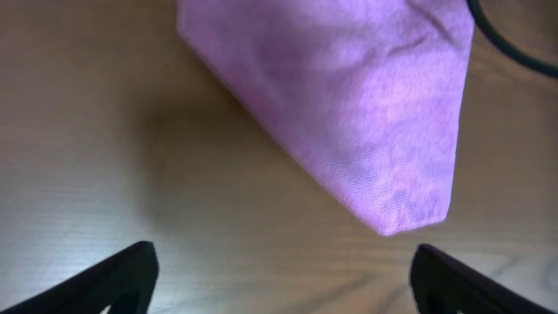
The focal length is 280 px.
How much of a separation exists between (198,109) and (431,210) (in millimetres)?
200

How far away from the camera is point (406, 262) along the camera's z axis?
0.790 ft

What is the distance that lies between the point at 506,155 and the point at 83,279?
363mm

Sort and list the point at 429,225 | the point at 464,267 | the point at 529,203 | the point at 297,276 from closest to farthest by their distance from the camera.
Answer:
1. the point at 464,267
2. the point at 297,276
3. the point at 429,225
4. the point at 529,203

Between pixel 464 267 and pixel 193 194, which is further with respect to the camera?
pixel 193 194

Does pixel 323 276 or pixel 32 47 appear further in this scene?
pixel 323 276

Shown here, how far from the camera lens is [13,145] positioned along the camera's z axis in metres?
0.141

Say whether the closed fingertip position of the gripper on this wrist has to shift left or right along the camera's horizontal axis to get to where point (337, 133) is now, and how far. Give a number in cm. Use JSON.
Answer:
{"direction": "right", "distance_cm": 4.1}

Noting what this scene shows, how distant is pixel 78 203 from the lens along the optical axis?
151mm

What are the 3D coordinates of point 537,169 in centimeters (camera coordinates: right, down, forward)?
(28.9, 1.4, 31.5)

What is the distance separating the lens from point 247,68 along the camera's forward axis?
0.611ft

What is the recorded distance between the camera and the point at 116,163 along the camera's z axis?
158 millimetres

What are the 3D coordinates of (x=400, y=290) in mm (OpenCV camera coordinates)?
(101, 112, 238)

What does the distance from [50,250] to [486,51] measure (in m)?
0.385

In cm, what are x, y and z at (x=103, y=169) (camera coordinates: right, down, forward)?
(-9.9, 0.7, 15.6)

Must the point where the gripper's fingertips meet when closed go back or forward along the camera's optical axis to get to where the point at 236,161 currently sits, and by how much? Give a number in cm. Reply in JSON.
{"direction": "forward", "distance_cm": 8.9}

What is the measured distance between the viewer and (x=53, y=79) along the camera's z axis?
5.78 inches

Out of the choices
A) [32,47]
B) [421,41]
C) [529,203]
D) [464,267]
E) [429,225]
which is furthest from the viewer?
[529,203]

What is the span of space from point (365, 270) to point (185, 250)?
0.459ft

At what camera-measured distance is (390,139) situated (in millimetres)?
216

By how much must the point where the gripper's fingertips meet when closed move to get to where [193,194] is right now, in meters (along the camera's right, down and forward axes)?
(-0.053, -0.011, 0.079)

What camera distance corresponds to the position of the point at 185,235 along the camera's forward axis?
172 millimetres

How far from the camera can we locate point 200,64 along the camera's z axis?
175 millimetres

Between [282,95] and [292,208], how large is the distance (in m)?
0.078

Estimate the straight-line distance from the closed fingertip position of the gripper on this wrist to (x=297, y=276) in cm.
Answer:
11.8

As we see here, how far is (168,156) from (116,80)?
0.051m
